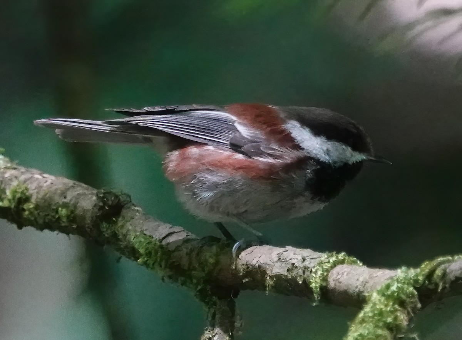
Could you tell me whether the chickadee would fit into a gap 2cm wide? Nope
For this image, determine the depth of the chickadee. 18.6cm
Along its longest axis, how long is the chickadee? 11.2cm
